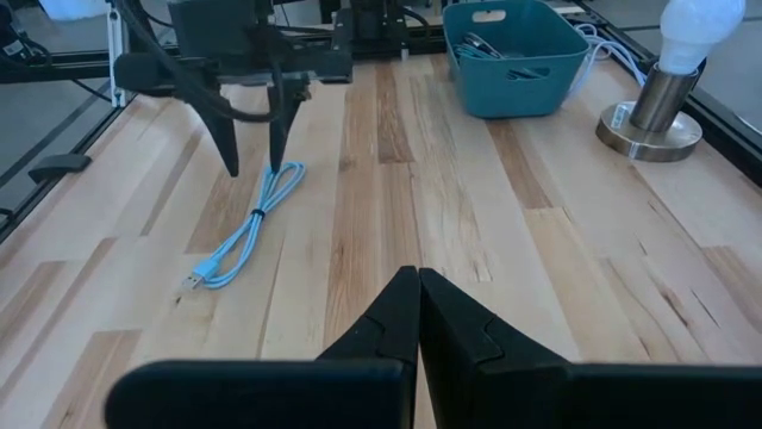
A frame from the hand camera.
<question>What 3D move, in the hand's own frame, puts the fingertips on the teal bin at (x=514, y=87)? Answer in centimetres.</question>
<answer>The hand-frame displacement from the fingertips to the teal bin at (x=514, y=87) is 13.8cm to the right, 3.9cm up and 36.4cm forward.</answer>
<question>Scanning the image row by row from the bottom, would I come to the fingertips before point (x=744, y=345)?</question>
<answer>No.</answer>
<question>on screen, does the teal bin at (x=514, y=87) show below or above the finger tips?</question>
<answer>In the picture, the teal bin at (x=514, y=87) is above the finger tips.</answer>
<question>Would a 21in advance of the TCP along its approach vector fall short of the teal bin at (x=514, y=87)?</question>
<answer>no</answer>
